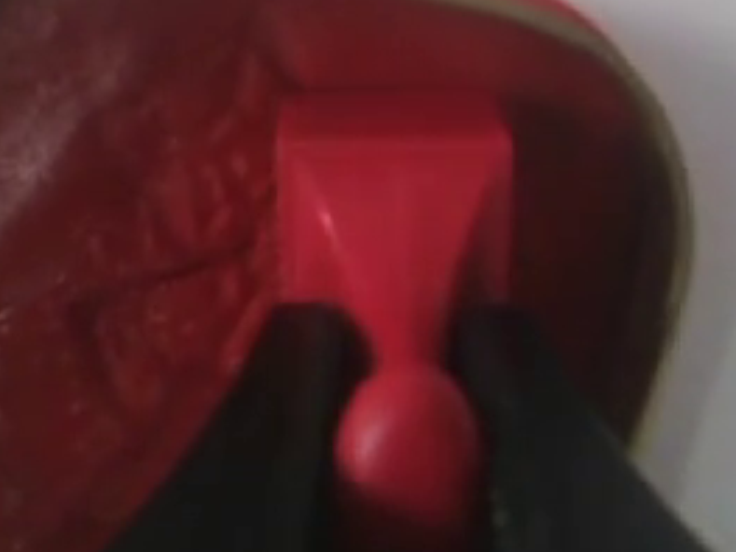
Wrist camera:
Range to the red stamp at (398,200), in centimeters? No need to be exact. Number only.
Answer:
12
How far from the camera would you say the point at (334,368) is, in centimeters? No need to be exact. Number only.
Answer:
11
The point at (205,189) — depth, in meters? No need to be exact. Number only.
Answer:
0.14
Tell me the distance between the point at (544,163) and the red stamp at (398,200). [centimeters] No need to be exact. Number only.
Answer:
3
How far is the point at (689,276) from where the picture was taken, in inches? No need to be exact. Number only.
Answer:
6
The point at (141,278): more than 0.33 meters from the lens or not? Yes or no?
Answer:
no
